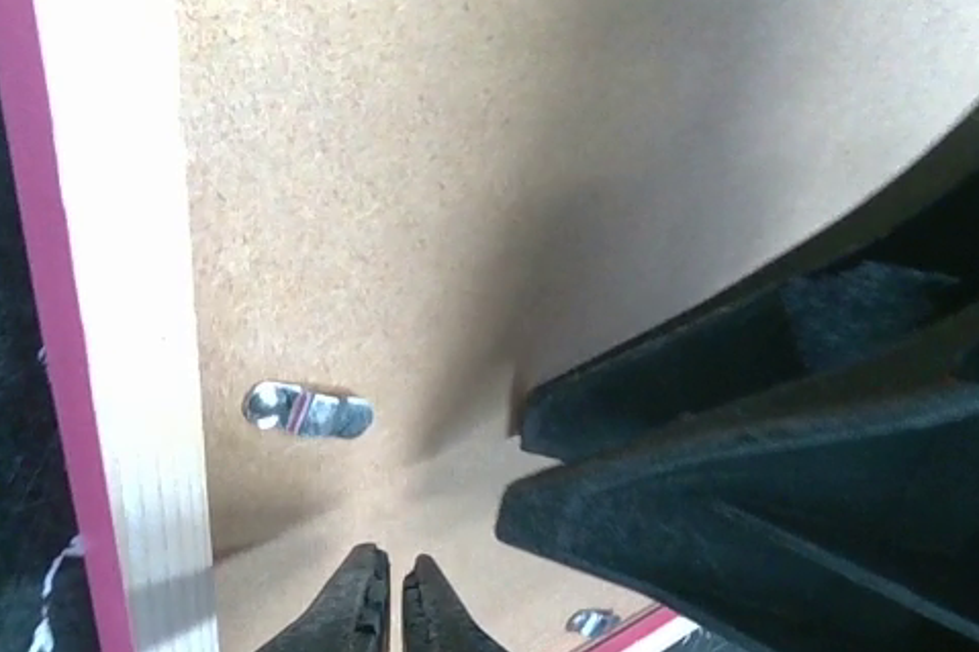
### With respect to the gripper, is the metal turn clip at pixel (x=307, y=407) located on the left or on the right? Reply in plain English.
In the photo, the metal turn clip at pixel (x=307, y=407) is found to the left of the gripper.

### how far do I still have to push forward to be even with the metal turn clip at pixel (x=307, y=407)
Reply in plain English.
The axial distance from the jaws to the metal turn clip at pixel (x=307, y=407) is 1.6 cm.

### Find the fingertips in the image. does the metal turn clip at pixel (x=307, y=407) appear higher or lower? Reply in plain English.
In the image, the metal turn clip at pixel (x=307, y=407) appears higher than the fingertips.

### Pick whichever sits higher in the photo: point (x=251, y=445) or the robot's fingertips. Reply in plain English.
In the photo, point (x=251, y=445) appears higher than the robot's fingertips.

